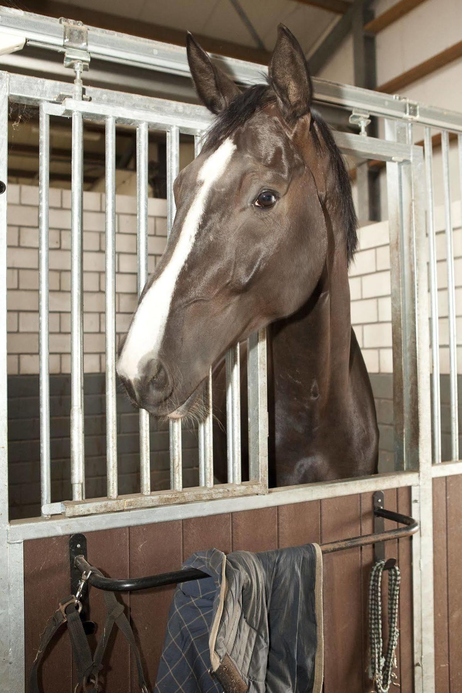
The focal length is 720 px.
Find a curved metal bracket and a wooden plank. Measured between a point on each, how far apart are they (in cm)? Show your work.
Curved metal bracket: pixel (201, 574), depth ≈ 158.8 cm
Wooden plank: pixel (207, 533), depth ≈ 182.5 cm
Offset across the image ≈ 2.9 cm
Depth offset = 182.5 - 158.8 = 23.7 cm
Total distance = sqrt(offset across the image^2 + depth offset^2) = sqrt(2.9^2 + 23.7^2) = 23.9 cm
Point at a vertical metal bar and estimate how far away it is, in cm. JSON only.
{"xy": [44, 305], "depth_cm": 166.0}
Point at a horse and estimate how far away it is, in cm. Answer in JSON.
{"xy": [259, 277], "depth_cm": 173.2}
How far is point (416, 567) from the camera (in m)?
2.167
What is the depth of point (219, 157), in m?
1.705
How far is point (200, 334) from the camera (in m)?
1.620
